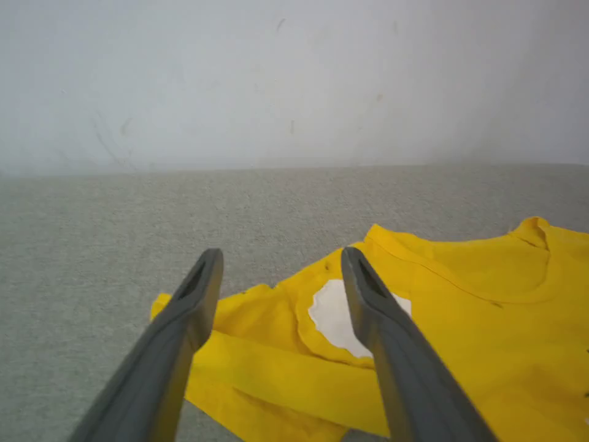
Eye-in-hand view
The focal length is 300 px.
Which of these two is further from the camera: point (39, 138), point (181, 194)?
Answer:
point (39, 138)
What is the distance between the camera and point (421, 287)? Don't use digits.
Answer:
twenty-one centimetres
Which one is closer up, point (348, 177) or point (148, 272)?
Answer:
point (148, 272)
